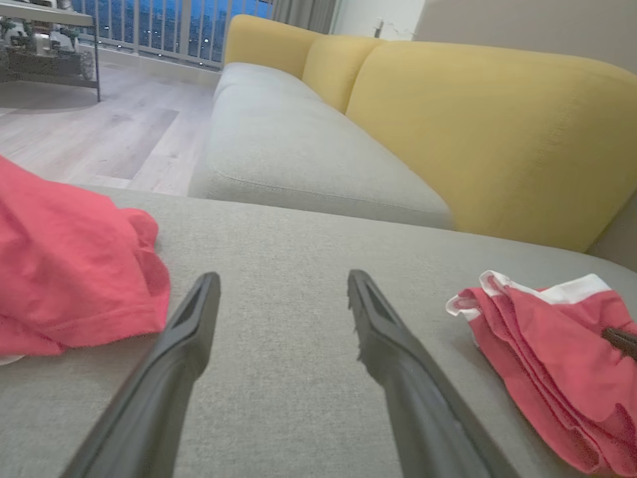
| direct distance the yellow backrest located at (487, 126)–the folded garment located at (547, 358) | 59.8 centimeters |
| direct distance the spot at (550, 64)–the spot at (258, 57) | 201.8 centimeters |
| direct distance the spot at (350, 255)–the spot at (43, 155) | 127.5 centimeters |
| direct distance the spot at (51, 457)–the spot at (474, 317) | 28.1 centimeters |
| nearest to cam (the spot at (550, 64)|the folded garment located at (547, 358)) | The folded garment located at (547, 358) |
| the spot at (51, 457) z distance from camera | 13.5 centimeters |
| depth at the spot at (258, 57) | 219.4 centimeters |
